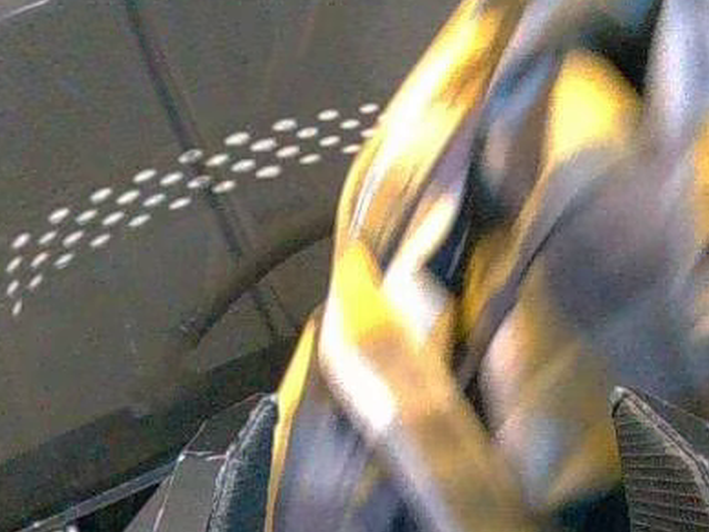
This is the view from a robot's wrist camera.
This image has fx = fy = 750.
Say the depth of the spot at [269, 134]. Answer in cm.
36.2cm.
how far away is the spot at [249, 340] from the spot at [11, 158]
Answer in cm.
13.8cm.
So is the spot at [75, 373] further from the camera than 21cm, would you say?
Yes.
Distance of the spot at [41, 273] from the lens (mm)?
326mm.
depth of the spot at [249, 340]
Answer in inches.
14.9in.
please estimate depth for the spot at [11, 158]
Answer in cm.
31.2cm.
